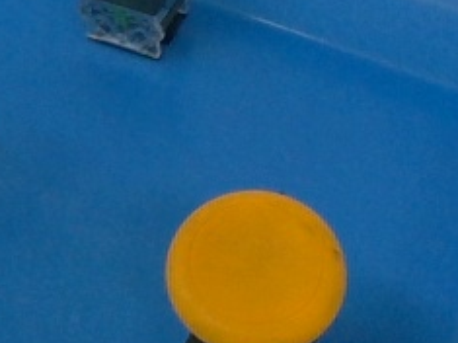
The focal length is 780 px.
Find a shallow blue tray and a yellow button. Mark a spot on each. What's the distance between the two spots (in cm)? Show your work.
Shallow blue tray: pixel (431, 112), depth ~ 28.2 cm
Yellow button: pixel (254, 264), depth ~ 16.4 cm
Gap across the image ~ 8.2 cm
Depth gap = 28.2 - 16.4 = 11.8 cm
Total distance = sqrt(gap across the image**2 + depth gap**2) = sqrt(8.2**2 + 11.8**2) = 14.4 cm
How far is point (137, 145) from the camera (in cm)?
27.9
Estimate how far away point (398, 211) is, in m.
0.258
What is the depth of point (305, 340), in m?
0.156
